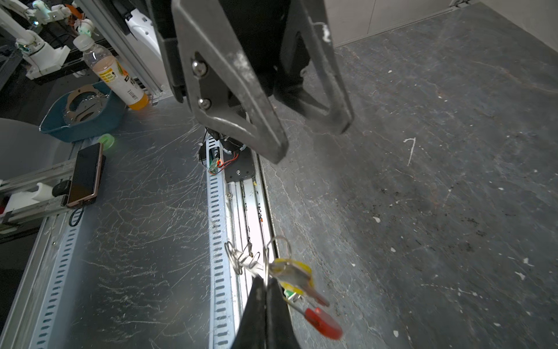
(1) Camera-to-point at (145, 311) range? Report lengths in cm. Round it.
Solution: Approx. 37 centimeters.
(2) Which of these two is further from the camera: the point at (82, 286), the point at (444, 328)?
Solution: The point at (82, 286).
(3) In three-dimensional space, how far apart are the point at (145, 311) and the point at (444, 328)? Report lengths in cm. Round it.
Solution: Approx. 49 centimeters.
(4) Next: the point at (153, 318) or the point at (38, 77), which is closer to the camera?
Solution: The point at (153, 318).
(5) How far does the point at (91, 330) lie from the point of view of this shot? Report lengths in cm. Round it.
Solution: Approx. 37 centimeters.
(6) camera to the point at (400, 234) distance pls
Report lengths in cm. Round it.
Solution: Approx. 35 centimeters.
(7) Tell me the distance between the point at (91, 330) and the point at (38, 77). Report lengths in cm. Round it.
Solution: Approx. 108 centimeters.
